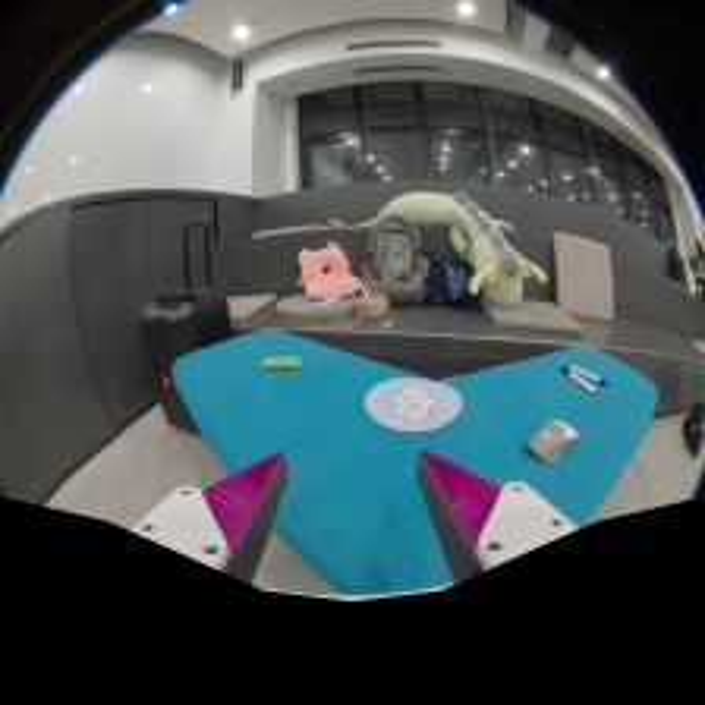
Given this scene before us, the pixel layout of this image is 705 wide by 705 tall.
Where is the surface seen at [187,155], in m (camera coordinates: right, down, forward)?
(-1.600, -1.890, 1.739)

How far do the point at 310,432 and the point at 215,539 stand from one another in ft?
1.367

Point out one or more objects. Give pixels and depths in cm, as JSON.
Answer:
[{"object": "teal-topped table", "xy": [316, 426], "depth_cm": 49.2}, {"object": "small grey computer mouse", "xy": [552, 442], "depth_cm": 33.8}, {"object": "round white disc", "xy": [410, 404], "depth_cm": 53.6}]

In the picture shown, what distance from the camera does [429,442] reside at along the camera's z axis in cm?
43.0

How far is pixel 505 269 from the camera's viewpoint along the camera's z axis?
0.993 metres

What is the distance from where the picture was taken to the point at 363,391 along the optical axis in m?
0.602

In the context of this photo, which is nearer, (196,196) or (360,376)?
(360,376)

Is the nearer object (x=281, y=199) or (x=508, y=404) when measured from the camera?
(x=508, y=404)

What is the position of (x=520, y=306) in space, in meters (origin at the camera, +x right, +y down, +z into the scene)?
(0.816, -0.217, 1.148)

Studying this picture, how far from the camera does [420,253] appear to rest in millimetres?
1275

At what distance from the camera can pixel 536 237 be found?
45.75 inches

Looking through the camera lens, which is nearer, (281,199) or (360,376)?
(360,376)

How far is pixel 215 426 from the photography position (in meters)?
0.491

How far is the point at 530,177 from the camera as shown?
2.087m

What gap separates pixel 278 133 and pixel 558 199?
105.76 inches

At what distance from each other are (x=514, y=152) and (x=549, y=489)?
10.940ft

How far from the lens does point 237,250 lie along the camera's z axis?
161.5cm

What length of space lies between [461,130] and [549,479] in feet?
10.803
